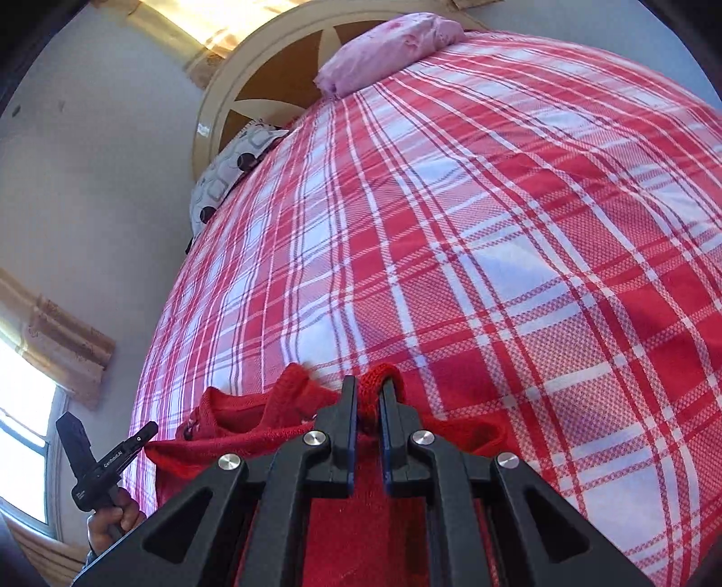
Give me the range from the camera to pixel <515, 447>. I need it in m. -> 0.114 m
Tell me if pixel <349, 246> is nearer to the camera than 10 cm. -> no
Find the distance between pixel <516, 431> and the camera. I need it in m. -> 0.118 m
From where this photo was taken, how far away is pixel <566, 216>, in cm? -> 14.9 cm
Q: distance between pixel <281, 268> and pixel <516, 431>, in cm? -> 31.6 cm
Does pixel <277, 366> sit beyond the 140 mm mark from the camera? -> yes
